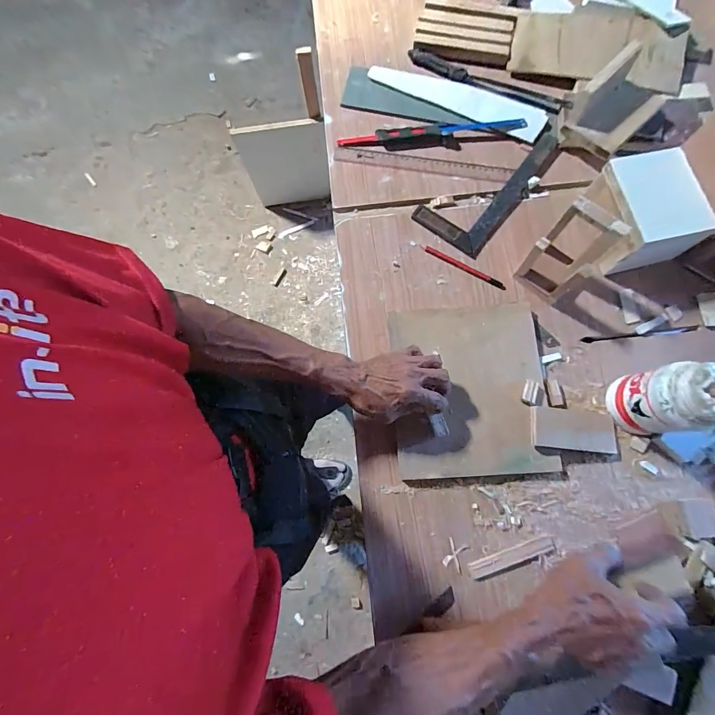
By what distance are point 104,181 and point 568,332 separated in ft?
6.146

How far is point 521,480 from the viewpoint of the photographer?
1.656 ft

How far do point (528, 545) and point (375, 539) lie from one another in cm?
19.5

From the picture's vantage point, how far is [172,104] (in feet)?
5.561

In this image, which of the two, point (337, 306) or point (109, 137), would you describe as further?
point (109, 137)

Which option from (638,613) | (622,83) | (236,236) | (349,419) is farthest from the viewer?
(236,236)

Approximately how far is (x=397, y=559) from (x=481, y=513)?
12.5 centimetres

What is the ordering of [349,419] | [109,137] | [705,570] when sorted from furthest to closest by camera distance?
[109,137] > [349,419] > [705,570]

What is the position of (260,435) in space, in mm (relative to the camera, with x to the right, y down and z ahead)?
(-109, 89, 427)

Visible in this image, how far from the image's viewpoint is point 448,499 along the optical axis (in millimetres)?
502

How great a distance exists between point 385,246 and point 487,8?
49.2 centimetres

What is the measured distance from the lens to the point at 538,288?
55.5cm

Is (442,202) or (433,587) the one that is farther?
(442,202)

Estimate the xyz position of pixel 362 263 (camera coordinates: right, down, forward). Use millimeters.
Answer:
(8, -146, 585)

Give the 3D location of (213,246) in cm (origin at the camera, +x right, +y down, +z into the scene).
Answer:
(-56.1, -43.3, 146.8)

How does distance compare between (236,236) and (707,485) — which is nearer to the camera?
(707,485)

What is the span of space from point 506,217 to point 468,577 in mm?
518

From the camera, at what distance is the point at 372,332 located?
1.856 feet

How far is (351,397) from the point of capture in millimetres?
449

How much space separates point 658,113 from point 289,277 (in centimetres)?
110.6

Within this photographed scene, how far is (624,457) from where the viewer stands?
1.677ft

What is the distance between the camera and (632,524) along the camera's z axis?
48.4 cm

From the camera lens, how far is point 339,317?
4.433 ft
